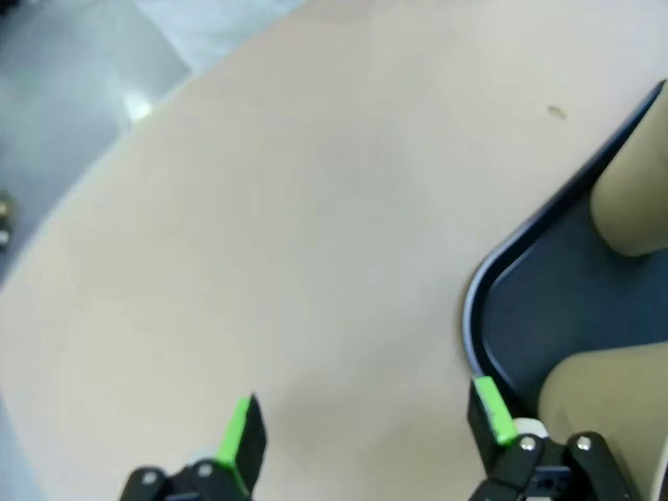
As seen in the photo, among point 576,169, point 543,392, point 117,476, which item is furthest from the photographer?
point 117,476

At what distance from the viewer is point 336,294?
248mm

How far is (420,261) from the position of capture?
0.241 m

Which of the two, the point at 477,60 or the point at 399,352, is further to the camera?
the point at 477,60

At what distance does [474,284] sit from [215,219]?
0.188m

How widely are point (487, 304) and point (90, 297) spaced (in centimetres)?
31.8

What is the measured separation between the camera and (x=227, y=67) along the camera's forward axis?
303 millimetres

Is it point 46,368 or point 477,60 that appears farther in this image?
point 46,368

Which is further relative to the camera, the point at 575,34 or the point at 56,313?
the point at 56,313

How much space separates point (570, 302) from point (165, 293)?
11.36 inches

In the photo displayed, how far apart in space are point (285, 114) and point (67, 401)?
0.325 meters

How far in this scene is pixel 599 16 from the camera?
24.2cm

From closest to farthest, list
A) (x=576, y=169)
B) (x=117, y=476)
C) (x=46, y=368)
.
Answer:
1. (x=576, y=169)
2. (x=117, y=476)
3. (x=46, y=368)

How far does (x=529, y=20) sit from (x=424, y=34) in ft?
0.327

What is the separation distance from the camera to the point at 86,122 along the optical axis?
1348 mm

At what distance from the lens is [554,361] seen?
0.687ft

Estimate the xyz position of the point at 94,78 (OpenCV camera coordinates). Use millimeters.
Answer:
(-1027, -763, 1286)

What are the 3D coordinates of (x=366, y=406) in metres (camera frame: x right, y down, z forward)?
(0.021, 0.096, 0.231)

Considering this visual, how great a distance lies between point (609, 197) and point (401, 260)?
145 millimetres

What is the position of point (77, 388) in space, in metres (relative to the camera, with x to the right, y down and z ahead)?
(-0.232, 0.120, 0.277)

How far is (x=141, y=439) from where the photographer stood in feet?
0.842

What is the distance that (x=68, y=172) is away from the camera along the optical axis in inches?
54.94

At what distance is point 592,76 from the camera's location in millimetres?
236
